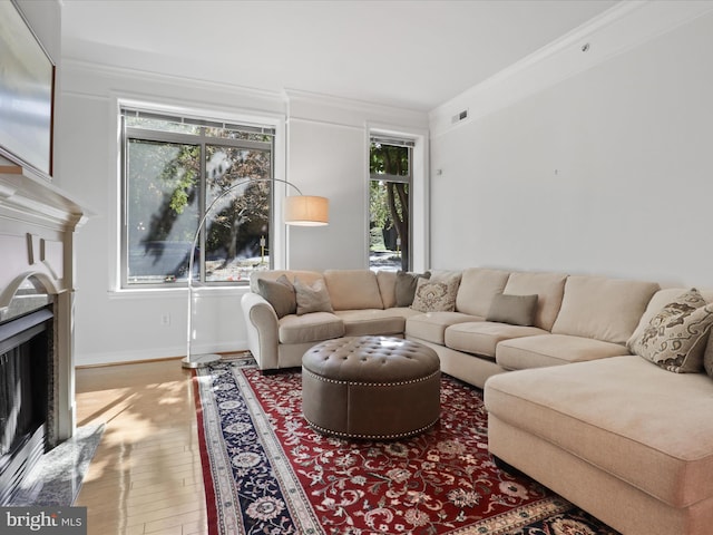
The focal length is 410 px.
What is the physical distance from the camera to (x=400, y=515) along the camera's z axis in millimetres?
1621

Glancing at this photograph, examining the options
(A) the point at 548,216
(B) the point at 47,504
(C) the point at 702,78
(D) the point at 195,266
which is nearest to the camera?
(B) the point at 47,504

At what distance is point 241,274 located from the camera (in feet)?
15.4

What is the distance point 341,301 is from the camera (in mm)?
4309

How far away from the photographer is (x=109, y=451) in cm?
216

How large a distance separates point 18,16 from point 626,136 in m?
3.73

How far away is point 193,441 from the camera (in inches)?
89.8

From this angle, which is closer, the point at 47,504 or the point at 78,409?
the point at 47,504

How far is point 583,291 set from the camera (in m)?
3.04

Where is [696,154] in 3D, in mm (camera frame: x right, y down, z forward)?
(2199, -731, 2658)

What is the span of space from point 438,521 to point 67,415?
2.08 metres

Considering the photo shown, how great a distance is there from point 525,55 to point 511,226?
1.57 m

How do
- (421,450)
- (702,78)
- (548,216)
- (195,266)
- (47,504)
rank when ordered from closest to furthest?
(47,504) < (421,450) < (702,78) < (548,216) < (195,266)

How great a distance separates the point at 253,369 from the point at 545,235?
2892mm

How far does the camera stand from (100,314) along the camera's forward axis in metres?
3.95

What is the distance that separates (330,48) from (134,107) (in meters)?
2.11

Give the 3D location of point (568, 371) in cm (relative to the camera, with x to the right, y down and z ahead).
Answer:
(102, 50, 197)

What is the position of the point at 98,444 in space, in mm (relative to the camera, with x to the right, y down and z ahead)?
(-1407, 963, 2244)

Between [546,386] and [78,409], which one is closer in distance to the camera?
[546,386]

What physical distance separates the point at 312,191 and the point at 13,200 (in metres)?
3.29

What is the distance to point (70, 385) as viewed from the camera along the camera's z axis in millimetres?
2357

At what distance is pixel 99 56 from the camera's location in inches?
149

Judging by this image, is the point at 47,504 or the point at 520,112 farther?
the point at 520,112
